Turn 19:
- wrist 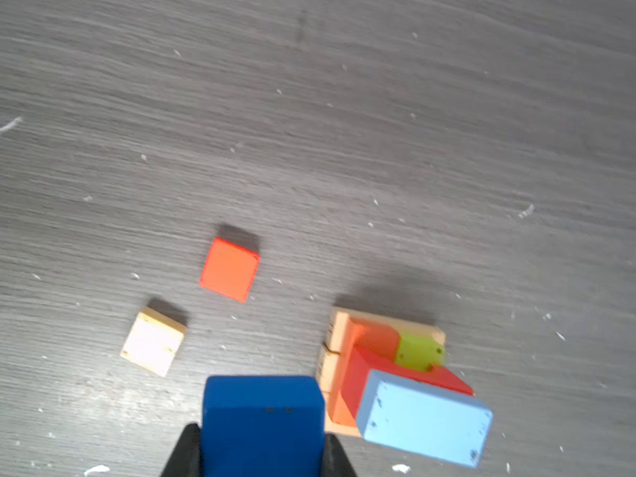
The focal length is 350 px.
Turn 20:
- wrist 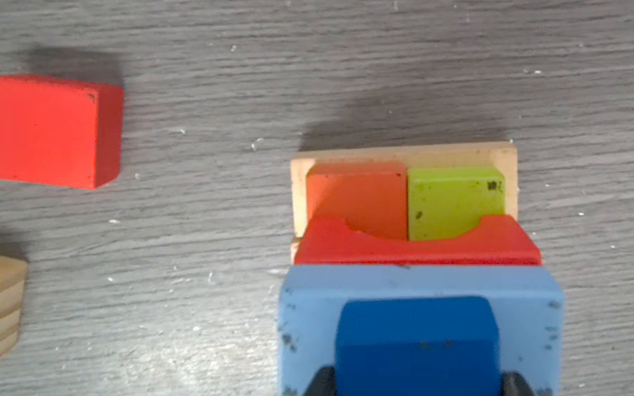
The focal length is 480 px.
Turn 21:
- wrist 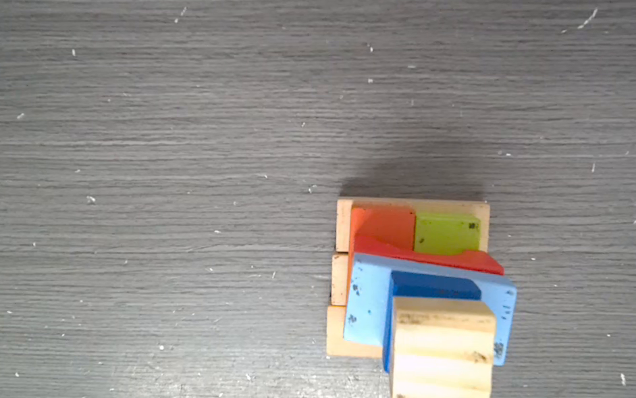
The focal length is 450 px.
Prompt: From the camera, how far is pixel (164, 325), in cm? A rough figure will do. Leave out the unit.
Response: 26

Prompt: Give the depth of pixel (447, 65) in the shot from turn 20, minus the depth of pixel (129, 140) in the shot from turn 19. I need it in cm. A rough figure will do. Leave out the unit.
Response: -5

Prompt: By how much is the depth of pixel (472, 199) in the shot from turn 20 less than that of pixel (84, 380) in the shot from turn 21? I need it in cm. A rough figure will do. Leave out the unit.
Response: 13

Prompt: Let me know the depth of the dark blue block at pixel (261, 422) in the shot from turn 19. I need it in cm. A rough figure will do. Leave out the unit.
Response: 8

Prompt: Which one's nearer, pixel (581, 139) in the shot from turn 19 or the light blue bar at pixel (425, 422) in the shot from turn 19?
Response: light blue bar at pixel (425, 422) in the shot from turn 19

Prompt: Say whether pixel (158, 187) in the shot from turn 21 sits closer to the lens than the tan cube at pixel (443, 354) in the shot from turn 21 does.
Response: No

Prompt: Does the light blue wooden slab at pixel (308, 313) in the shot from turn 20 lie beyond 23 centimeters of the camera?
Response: No

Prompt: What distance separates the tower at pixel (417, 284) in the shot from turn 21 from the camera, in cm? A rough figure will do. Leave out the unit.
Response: 15

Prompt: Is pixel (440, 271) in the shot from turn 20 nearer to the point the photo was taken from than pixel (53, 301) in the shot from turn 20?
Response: Yes

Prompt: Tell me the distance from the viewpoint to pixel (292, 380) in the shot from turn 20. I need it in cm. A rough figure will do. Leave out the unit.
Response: 11

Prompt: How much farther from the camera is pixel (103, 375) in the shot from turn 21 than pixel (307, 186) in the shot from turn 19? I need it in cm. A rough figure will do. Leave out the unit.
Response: 4

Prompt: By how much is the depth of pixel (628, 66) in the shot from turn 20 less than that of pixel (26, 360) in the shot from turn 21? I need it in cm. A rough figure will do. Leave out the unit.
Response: 13

